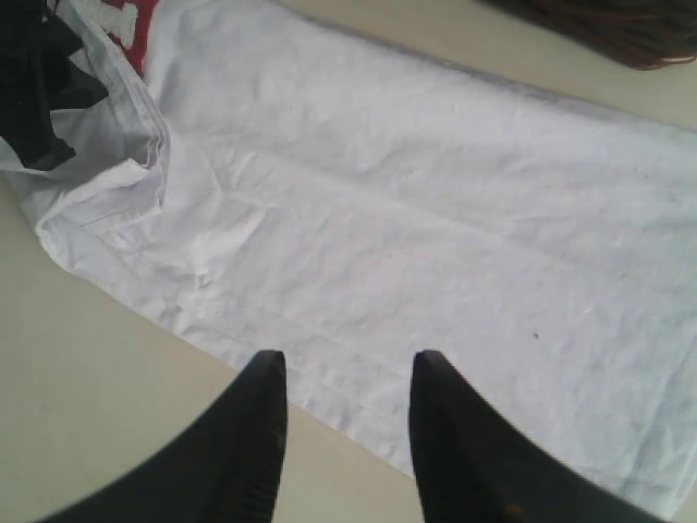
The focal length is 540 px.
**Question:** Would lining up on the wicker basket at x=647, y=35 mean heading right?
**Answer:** Yes.

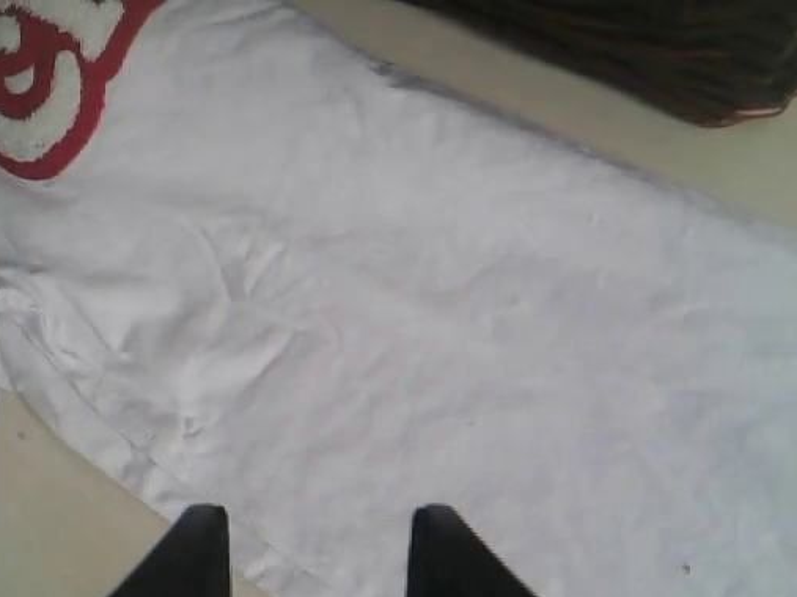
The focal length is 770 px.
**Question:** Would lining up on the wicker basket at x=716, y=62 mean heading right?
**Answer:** Yes.

